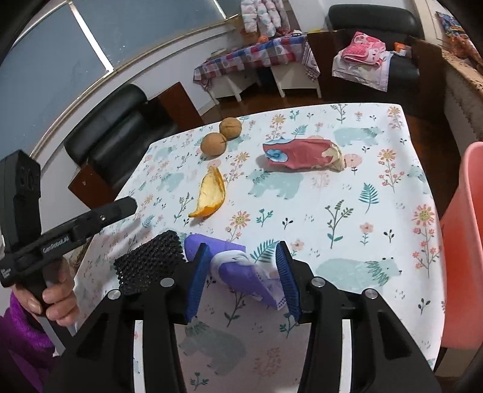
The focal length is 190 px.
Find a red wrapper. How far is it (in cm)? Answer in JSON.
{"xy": [302, 156], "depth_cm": 18.0}
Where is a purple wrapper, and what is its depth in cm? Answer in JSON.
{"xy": [232, 266], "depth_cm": 12.0}
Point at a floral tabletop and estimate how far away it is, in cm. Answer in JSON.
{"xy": [347, 187], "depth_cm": 15.5}
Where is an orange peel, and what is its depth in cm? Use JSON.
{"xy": [210, 196], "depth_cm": 21.3}
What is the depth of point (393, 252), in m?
0.10
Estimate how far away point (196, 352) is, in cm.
11.2
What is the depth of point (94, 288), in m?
0.20
